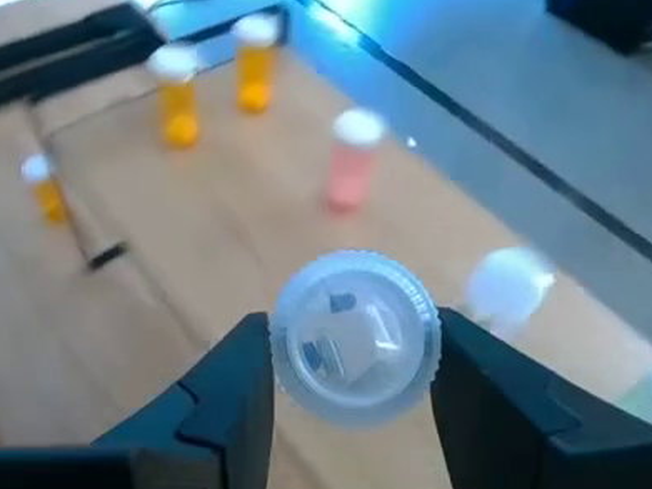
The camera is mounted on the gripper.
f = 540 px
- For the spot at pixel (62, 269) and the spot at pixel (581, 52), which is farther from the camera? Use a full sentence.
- Measured from the camera, the farther of the spot at pixel (62, 269) and the spot at pixel (581, 52) is the spot at pixel (581, 52).
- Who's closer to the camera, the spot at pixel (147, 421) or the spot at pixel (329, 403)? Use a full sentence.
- Of the spot at pixel (329, 403) and the spot at pixel (147, 421), the one nearer the lens is the spot at pixel (147, 421).
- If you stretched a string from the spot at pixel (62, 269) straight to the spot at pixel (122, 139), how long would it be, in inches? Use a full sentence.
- Measured point to point, the spot at pixel (62, 269) and the spot at pixel (122, 139) are 6.4 inches apart.
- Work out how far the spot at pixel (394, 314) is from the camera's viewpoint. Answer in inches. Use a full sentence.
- Looking through the camera, the spot at pixel (394, 314) is about 3.9 inches away.
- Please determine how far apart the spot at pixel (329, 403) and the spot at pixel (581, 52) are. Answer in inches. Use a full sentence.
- The Euclidean distance from the spot at pixel (329, 403) to the spot at pixel (581, 52) measures 102.2 inches.
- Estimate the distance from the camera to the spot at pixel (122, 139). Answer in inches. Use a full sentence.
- The camera sees the spot at pixel (122, 139) at a depth of 13.5 inches.
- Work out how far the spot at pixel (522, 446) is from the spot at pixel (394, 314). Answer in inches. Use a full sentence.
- The distance of the spot at pixel (522, 446) from the spot at pixel (394, 314) is about 1.4 inches.
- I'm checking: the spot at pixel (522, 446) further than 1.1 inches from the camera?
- Yep.
